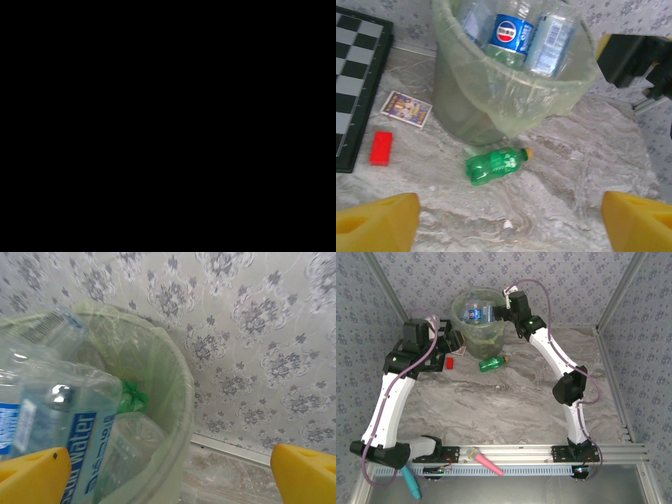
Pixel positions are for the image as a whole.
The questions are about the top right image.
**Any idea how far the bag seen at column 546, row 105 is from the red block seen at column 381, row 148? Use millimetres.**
Somewhere around 315 millimetres.

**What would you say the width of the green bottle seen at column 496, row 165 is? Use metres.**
The green bottle seen at column 496, row 165: about 0.058 metres.

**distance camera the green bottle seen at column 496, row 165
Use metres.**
Its depth is about 0.430 metres.

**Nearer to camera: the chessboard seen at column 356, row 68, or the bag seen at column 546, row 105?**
The bag is closer.

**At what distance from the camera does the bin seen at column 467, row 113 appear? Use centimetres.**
35.9 centimetres from the camera.

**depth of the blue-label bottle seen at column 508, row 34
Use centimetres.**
Close to 27.8 centimetres.

